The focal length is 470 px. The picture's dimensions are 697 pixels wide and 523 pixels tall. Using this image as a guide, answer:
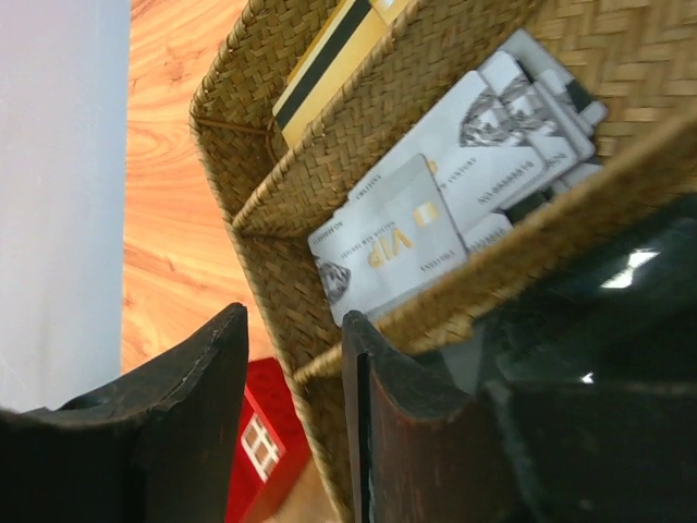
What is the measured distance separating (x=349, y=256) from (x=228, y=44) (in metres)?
0.12

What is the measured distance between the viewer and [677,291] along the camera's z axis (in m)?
0.16

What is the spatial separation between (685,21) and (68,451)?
20.4cm

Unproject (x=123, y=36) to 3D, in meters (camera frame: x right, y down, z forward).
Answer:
(-0.248, -0.249, 0.493)

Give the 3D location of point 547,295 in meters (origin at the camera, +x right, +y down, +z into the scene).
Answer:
(0.077, 0.013, 0.188)

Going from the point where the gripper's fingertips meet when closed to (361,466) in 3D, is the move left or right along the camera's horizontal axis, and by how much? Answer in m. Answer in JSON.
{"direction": "right", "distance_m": 0.020}

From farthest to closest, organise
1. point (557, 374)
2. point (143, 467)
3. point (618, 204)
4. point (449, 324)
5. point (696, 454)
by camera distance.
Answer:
point (449, 324) > point (557, 374) > point (618, 204) > point (143, 467) > point (696, 454)

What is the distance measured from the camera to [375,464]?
6.6cm

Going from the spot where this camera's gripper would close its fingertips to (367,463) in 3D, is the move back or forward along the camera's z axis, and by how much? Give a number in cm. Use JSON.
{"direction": "back", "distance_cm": 7.1}

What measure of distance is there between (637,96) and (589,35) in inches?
1.18

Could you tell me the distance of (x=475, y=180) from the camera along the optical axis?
196 millimetres

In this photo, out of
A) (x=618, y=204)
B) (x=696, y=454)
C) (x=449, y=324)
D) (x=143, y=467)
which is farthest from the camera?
(x=449, y=324)

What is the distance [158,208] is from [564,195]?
14.96 inches

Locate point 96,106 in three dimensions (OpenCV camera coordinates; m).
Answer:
(-0.276, -0.170, 0.487)

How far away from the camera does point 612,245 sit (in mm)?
173

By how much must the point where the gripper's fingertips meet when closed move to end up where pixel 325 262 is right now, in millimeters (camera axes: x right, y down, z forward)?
(4, -17, 107)

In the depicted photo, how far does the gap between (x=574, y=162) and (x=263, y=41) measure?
16.7 cm

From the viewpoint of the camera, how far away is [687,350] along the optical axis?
6.13 inches

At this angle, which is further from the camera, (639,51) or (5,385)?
(5,385)

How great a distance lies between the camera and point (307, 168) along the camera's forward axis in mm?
217

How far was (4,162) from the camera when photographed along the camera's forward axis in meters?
0.44

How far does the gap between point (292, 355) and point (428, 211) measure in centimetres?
8.9

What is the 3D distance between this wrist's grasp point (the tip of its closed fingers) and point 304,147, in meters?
0.08

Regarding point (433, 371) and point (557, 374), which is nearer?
point (557, 374)

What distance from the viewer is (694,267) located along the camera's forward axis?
0.16m

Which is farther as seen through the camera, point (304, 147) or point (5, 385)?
point (5, 385)

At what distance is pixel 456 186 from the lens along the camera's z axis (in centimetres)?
20.2
